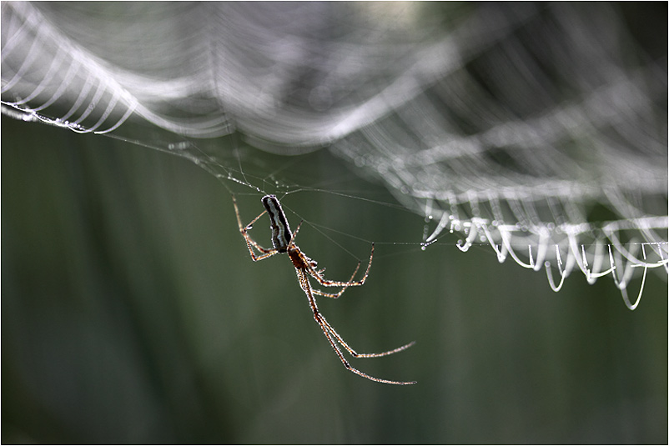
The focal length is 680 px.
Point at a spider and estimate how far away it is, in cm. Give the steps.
Pixel: (304, 273)
Edge pixels: (233, 195), (393, 383)
Apparent span = √((393 - 233)² + (383 - 195)²) = 247 px
Physical span ≈ 2.8 cm
Depth = focal length · physical span / apparent span = 680 · 2.8 / 247 = 7.7 cm
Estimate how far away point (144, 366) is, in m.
0.099
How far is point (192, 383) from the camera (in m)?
0.101
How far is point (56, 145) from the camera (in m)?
0.095
